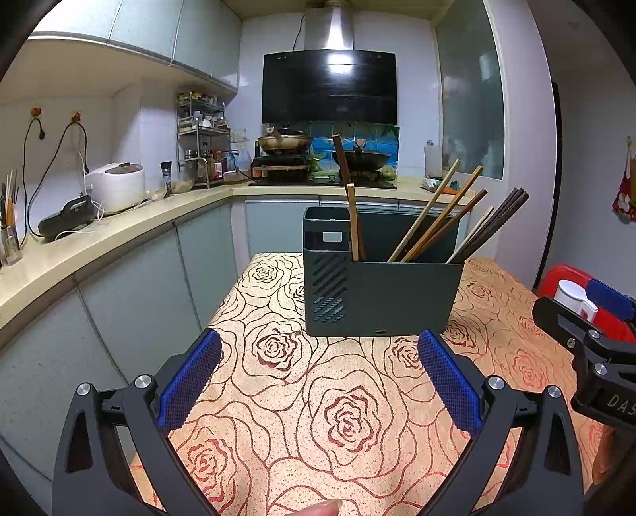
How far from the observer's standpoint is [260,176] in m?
1.501

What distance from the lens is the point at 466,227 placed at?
41.41 inches

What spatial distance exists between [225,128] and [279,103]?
39.2 cm

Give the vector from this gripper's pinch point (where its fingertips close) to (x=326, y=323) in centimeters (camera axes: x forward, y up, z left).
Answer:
(18.9, -4.5, -1.3)

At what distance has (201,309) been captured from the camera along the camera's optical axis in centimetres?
92.6

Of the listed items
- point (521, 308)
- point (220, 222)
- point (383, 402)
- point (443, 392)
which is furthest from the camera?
point (220, 222)

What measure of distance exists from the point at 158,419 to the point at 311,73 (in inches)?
65.52

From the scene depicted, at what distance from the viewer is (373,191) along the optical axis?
41.56 inches

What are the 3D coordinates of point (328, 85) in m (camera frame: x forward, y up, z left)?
(1.212, 1.088, -0.070)

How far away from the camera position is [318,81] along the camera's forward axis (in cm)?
120.3

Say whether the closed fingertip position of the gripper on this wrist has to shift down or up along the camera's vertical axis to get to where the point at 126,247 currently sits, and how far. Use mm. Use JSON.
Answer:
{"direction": "up", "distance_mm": 78}

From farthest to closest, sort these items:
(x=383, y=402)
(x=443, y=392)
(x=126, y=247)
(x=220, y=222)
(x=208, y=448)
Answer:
(x=220, y=222)
(x=126, y=247)
(x=383, y=402)
(x=208, y=448)
(x=443, y=392)

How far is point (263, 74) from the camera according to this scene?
119.9cm

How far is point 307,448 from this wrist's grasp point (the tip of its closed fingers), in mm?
142

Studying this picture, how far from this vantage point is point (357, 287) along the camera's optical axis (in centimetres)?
29.4

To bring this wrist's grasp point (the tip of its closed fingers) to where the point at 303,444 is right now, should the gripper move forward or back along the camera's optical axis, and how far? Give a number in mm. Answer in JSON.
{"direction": "forward", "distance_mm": 50}

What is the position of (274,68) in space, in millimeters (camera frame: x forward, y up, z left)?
(1177, 1239, 271)

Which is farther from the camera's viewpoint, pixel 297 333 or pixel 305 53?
pixel 305 53

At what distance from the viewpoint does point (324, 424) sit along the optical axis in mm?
202

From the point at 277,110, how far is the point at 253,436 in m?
1.597

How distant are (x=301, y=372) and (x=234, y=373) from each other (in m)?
0.081

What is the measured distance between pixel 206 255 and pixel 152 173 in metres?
0.543

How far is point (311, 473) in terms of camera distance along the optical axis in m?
0.152

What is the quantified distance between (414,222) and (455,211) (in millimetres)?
926

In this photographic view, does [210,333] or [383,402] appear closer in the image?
[210,333]

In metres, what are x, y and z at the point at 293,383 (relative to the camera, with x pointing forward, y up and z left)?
(0.253, -0.135, 0.027)

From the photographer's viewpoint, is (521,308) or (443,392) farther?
(521,308)
